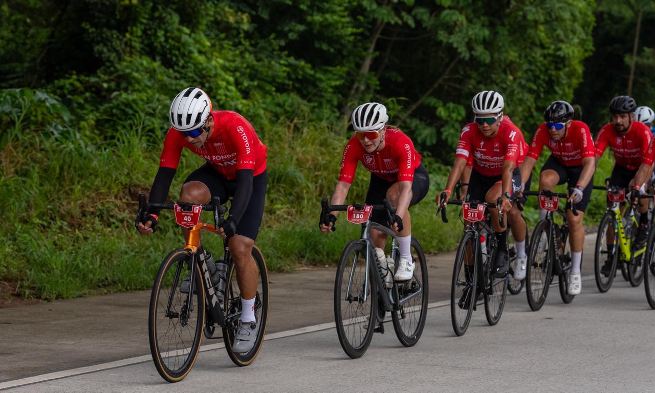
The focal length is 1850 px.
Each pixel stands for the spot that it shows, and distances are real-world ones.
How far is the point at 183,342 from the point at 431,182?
22.9 metres

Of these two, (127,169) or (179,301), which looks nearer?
(179,301)

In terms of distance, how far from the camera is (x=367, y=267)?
13453 millimetres

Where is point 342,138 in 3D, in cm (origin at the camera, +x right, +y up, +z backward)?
(26, 98, -3141)

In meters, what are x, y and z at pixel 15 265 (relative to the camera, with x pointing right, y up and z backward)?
(-3.16, -0.70, -18.75)

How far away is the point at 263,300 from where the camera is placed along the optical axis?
13.4 m

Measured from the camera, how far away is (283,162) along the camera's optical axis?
92.8 feet

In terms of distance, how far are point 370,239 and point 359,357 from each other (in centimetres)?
89

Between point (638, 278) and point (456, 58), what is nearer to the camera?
point (638, 278)

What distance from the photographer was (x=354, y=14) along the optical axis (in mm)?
41656

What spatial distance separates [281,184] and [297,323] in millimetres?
11161

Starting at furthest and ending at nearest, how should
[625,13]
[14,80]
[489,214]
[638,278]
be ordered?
[625,13] → [14,80] → [638,278] → [489,214]

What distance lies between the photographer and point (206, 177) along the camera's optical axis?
1317 cm

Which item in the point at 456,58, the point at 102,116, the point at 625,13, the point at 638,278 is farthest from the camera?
the point at 625,13

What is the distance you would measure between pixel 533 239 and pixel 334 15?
20831 mm

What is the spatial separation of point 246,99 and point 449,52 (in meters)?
9.59

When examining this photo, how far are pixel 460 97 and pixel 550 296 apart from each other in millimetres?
24370

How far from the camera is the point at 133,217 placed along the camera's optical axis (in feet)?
76.6

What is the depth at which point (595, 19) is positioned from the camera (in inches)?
2685

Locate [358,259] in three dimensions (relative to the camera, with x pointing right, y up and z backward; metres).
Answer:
(0.22, -0.45, -13.44)

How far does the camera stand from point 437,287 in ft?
69.9

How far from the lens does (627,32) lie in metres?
74.0

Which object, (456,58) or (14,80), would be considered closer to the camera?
(14,80)
